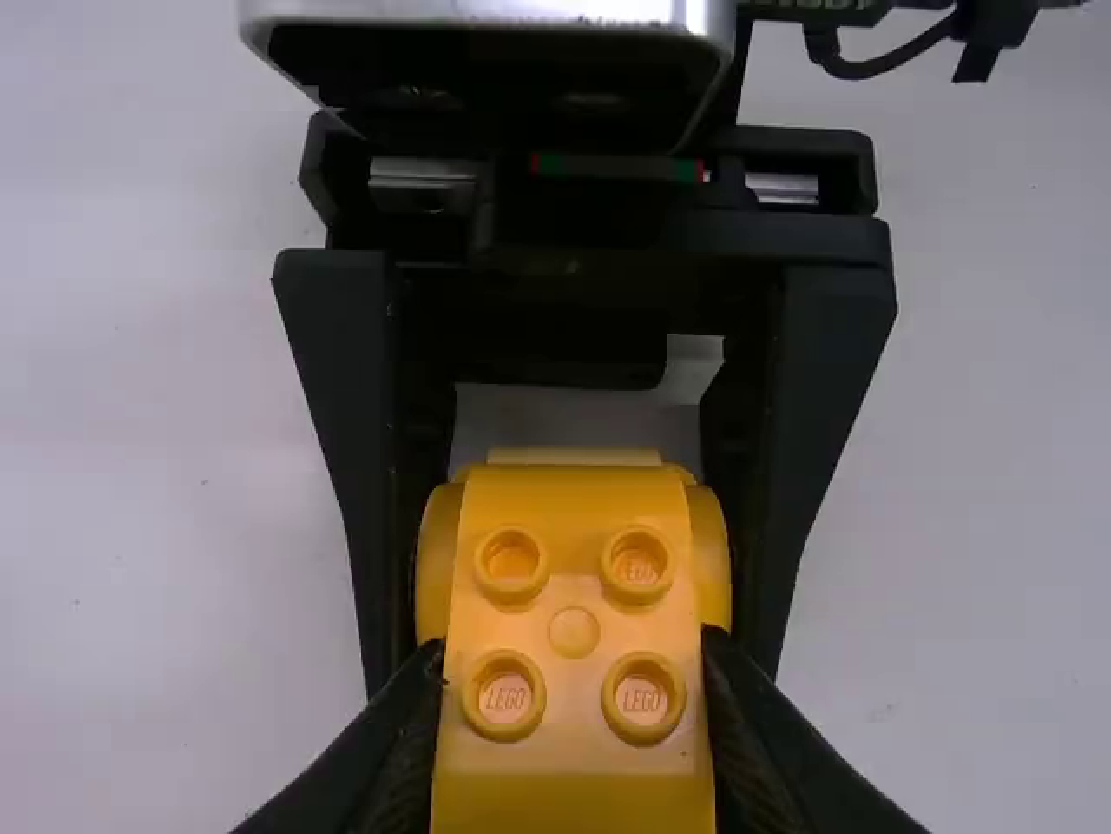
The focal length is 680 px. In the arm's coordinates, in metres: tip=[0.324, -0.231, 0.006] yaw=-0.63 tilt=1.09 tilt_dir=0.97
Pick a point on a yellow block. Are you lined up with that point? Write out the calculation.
Yellow block: pixel (573, 577)
Going straight down, the gripper lands at: (573, 669)
Offset right in the picture ≈ 0.000 m
Offset up in the picture ≈ 0.009 m
Picture right, in the arm's axes = (cos(yaw), sin(yaw)) = (cos(-0.63), sin(-0.63)) = (0.808, -0.589)
Picture up, in the arm's axes = (-sin(yaw), cos(yaw)) = (0.589, 0.808)
Move = offset right * picture right + offset up * picture up = 0.000 * (0.808, -0.589) + 0.009 * (0.589, 0.808) = (0.005, 0.007) m
Target = tip + move = (0.324, -0.231) + (0.005, 0.007) = (0.329, -0.224) m
Length of the move = sqrt(0.005^2 + 0.007^2) = 0.009 m
Lined up (within 0.02 m)? 0.009 < 0.02, so yes
